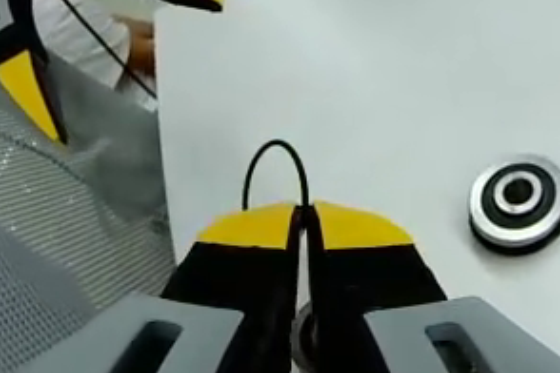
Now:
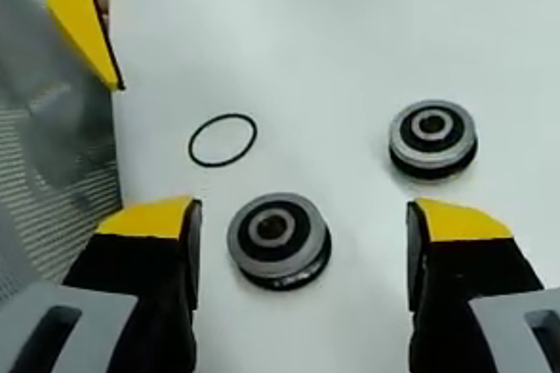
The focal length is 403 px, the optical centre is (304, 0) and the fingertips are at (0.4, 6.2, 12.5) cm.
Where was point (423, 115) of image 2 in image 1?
[507, 178]
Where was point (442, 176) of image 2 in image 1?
[532, 251]
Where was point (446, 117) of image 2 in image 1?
[534, 179]
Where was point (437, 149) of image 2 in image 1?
[525, 223]
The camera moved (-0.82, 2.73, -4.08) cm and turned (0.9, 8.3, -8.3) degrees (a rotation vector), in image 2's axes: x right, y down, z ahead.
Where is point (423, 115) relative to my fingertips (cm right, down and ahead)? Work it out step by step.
Same point in image 1: (507, 178)
Lens distortion: too large to triangulate
Depth by eye ≈ 18.3 cm
Right of the camera ≈ 5.8 cm
Down from the camera ≈ 5.5 cm
From the fingertips = (right, down, depth) − fingertips = (5.8, 5.5, 18.3) − (0.4, 6.2, 12.5) = (5.4, -0.7, 5.8) cm
Between the fingers? no
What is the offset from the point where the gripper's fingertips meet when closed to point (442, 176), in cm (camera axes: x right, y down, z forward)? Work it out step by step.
Same point in image 1: (532, 251)
Lens distortion: too large to triangulate
Depth by eye ≈ 16.2 cm
Right of the camera ≈ 6.2 cm
Down from the camera ≈ 7.9 cm
From the fingertips = (right, down, depth) − fingertips = (6.2, 7.9, 16.2) − (0.4, 6.2, 12.5) = (5.8, 1.7, 3.7) cm
Between the fingers? no
